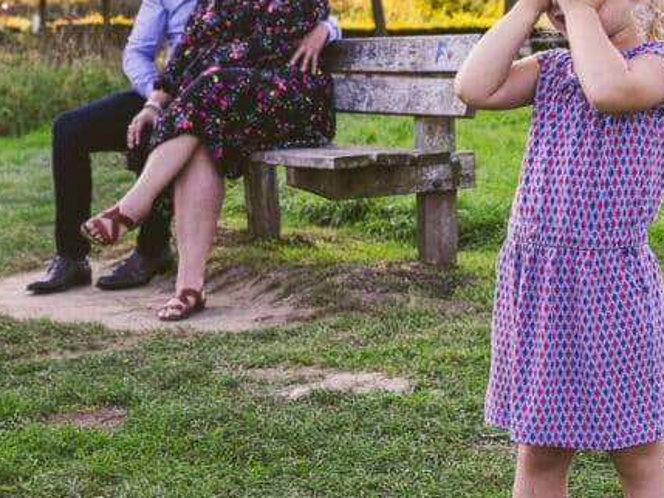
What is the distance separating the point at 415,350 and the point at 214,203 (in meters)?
1.54

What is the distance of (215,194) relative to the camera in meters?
5.70

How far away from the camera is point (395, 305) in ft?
16.9

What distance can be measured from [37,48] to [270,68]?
13.0m

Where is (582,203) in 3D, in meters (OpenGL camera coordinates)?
(0.48, 0.09, -2.38)

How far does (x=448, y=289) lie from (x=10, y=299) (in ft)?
6.84

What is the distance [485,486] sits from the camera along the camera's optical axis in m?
3.26

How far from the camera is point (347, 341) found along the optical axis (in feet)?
15.6

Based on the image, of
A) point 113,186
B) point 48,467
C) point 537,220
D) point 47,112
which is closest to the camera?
point 537,220

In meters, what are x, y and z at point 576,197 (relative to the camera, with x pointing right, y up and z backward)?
(0.47, 0.10, -2.39)

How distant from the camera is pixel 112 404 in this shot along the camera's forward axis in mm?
4227

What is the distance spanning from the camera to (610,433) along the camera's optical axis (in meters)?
2.33

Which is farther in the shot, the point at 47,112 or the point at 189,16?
the point at 47,112

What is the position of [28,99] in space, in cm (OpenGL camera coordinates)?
(-357, 177, -1498)

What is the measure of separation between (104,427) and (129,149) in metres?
2.40

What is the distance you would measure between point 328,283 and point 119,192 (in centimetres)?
379

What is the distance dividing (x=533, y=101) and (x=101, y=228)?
10.1 feet

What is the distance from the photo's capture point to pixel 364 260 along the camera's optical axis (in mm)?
5962

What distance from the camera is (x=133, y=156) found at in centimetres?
615

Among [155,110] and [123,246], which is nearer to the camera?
[155,110]

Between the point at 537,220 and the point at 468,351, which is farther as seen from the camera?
the point at 468,351

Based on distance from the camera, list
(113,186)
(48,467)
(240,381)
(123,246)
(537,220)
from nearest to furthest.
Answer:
(537,220) → (48,467) → (240,381) → (123,246) → (113,186)

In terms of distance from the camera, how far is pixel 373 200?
745 centimetres
